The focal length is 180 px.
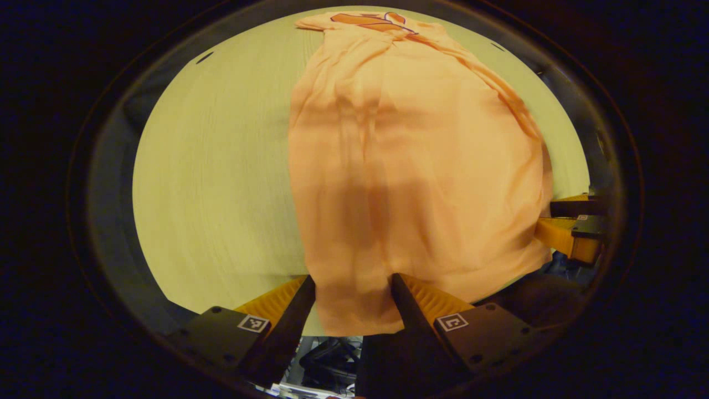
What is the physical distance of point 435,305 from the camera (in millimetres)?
85

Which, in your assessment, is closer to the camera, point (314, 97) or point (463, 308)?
point (463, 308)

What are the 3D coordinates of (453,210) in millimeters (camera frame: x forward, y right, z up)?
(137, 84, -6)

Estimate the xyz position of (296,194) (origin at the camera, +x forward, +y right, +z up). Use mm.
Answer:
(131, -47, 9)

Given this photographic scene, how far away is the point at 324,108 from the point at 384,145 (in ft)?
0.20

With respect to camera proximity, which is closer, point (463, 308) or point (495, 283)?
point (463, 308)

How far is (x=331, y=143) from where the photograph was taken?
12.8 cm

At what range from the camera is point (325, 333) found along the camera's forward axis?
137 millimetres

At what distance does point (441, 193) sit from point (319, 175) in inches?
3.92

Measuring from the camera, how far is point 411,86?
127mm

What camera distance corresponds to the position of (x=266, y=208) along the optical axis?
5.18 inches

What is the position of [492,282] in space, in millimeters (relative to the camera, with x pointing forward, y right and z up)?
(145, 163, -105)

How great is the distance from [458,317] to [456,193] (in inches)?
4.46

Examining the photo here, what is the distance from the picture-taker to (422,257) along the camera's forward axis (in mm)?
139

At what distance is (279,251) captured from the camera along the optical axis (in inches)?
5.27

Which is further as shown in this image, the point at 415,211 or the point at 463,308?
the point at 415,211

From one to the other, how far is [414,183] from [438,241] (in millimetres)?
60

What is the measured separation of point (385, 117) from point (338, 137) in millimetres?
45

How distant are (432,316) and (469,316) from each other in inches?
0.86

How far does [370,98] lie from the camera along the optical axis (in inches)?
4.94

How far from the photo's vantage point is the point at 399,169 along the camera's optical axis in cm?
13.3
